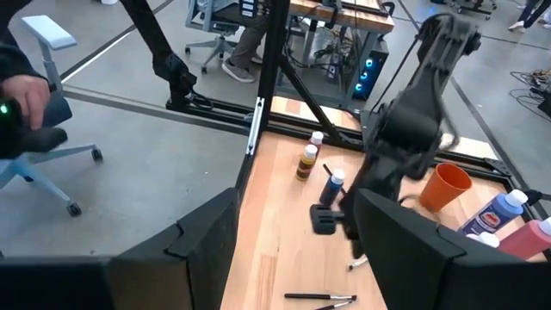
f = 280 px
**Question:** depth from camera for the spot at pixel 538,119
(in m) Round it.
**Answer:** Depth: 2.93 m.

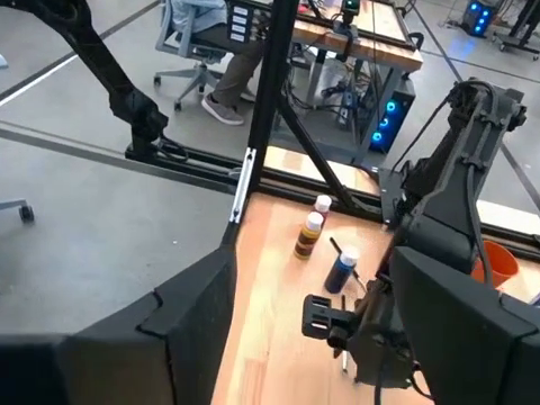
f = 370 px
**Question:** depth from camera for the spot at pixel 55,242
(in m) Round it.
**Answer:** Depth: 1.62 m.

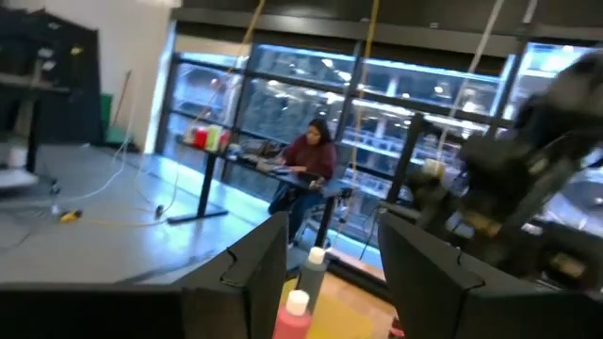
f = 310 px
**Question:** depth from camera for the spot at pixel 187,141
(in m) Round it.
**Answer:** Depth: 2.74 m.

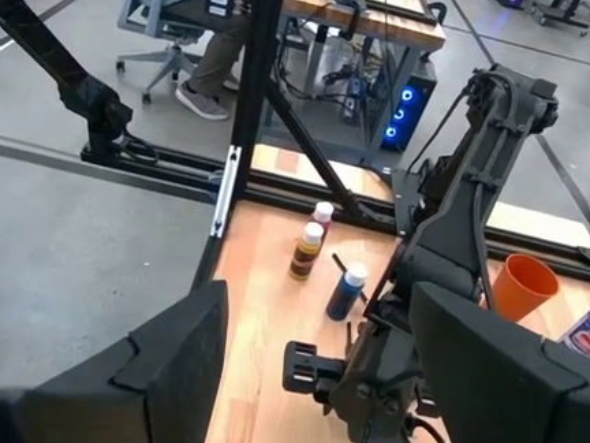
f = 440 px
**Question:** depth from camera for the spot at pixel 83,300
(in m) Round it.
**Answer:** Depth: 1.52 m.

